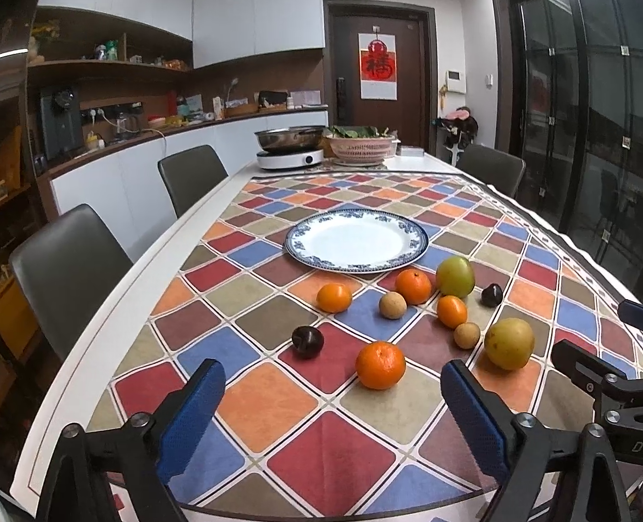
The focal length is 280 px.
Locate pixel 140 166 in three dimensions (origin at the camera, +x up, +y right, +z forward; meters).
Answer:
(0.459, -0.844, 1.067)

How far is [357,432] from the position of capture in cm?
17.8

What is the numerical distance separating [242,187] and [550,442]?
0.855m

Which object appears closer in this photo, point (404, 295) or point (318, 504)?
point (318, 504)

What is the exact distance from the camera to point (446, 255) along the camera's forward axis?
39.1 cm

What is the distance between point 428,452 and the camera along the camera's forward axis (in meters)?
0.156

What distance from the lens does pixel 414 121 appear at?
7.605 feet

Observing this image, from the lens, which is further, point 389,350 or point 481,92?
point 481,92

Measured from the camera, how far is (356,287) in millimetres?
337

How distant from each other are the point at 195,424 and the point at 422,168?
3.417ft

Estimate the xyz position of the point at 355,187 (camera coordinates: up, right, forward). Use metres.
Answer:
(0.196, 0.087, 0.722)

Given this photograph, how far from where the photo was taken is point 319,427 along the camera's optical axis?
7.25 inches

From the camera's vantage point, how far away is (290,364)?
241 mm

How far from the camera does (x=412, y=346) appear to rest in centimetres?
24.9

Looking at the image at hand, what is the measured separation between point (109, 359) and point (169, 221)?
126.1 centimetres

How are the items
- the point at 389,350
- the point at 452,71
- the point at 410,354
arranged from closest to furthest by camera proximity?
the point at 389,350
the point at 410,354
the point at 452,71

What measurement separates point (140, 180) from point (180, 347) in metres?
1.164
